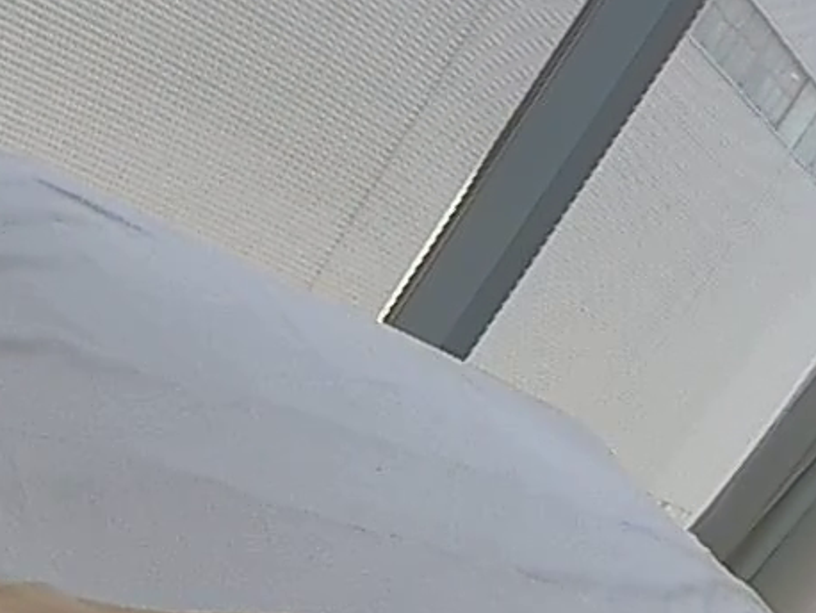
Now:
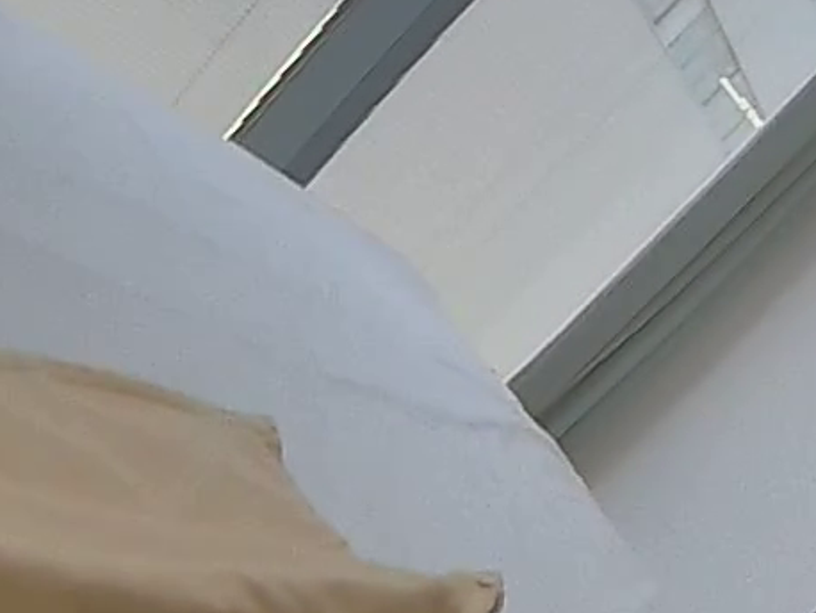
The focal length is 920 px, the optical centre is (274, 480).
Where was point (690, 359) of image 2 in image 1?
out of view
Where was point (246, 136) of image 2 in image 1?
[400, 316]
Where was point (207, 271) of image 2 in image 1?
[387, 476]
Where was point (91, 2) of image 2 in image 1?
[234, 204]
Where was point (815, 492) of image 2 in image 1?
out of view
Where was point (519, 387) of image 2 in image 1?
[705, 534]
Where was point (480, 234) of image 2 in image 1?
[645, 380]
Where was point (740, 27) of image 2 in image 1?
out of view
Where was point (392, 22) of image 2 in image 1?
[531, 183]
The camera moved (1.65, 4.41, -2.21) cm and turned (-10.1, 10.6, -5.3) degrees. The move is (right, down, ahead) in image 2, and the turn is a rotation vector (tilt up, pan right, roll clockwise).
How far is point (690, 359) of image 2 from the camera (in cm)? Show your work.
In image 1: out of view, so can't triangulate
Estimated depth: about 207.9 cm
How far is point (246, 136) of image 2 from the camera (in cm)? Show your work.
In image 1: (400, 316)
Lens distortion: too large to triangulate
Estimated depth: about 149.3 cm
